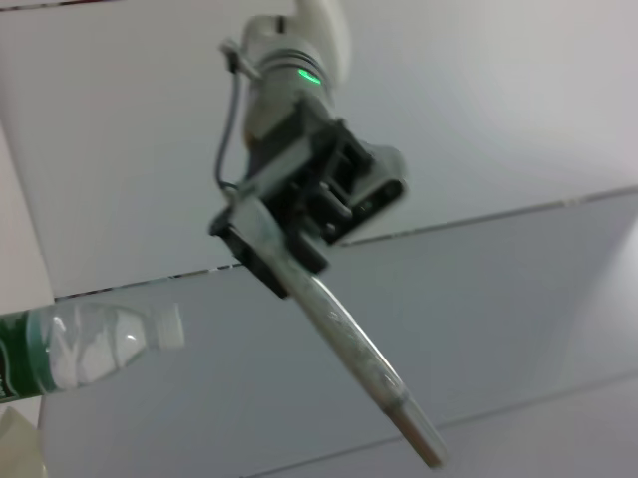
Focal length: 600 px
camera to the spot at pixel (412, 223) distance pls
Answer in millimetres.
Approx. 1007mm.
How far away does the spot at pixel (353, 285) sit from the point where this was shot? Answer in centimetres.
Approx. 90.0cm.
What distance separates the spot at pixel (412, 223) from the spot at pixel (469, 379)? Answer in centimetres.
Approx. 34.6cm.
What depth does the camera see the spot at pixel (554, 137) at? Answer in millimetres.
Approx. 1012mm.
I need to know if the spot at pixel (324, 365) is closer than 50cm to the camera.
No.
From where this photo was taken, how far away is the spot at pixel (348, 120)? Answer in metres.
Approx. 0.902m.
